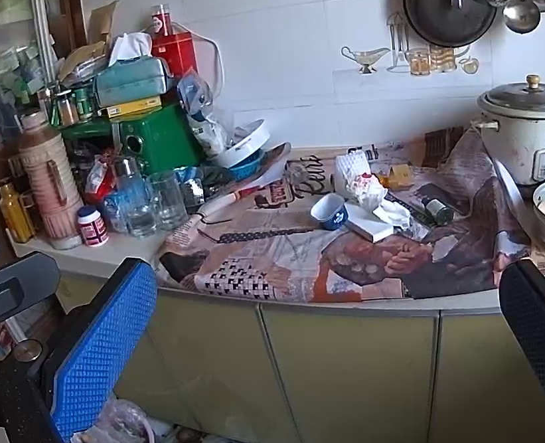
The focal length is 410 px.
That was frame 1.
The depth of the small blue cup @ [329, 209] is 0.83 metres.
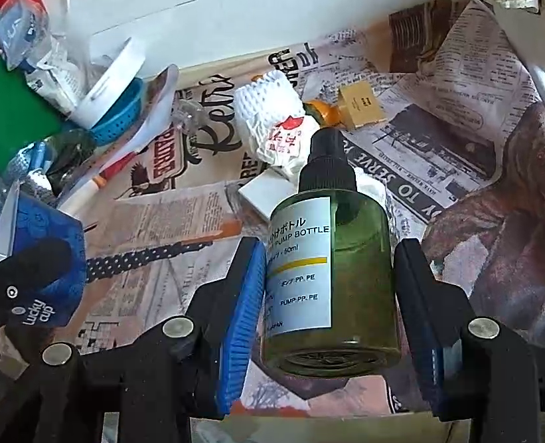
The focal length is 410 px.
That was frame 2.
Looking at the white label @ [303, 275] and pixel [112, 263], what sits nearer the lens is the white label @ [303, 275].
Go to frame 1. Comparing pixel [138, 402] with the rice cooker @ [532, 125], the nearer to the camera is the rice cooker @ [532, 125].
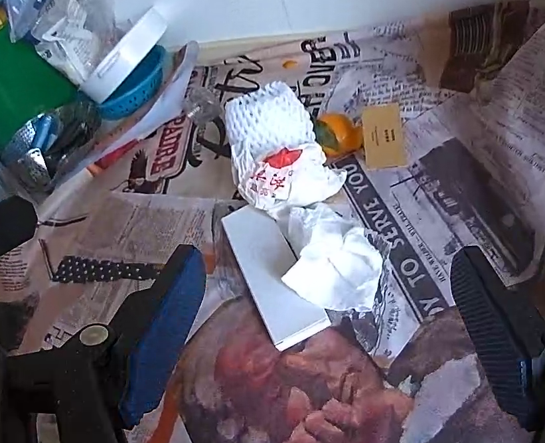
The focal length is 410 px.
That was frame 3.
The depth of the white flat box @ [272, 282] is 0.35 metres.
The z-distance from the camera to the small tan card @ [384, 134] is 0.37 metres.
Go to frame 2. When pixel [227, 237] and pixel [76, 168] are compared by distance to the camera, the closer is pixel [227, 237].
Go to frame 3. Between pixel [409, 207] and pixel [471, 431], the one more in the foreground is pixel [471, 431].
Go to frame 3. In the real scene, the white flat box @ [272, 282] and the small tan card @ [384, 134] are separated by 0.17 metres, point to point.
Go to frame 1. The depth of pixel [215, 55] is 1.11 metres.
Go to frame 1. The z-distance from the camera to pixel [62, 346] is 0.08 metres.
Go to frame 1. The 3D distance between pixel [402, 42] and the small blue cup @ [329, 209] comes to 0.49 metres.
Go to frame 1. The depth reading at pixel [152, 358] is 1.02 metres.
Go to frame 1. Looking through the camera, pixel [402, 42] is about 0.93 metres away.
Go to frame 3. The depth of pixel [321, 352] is 0.32 metres.
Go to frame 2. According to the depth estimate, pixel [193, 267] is 0.45 metres from the camera.
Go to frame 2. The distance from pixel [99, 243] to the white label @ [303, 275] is 0.49 metres.
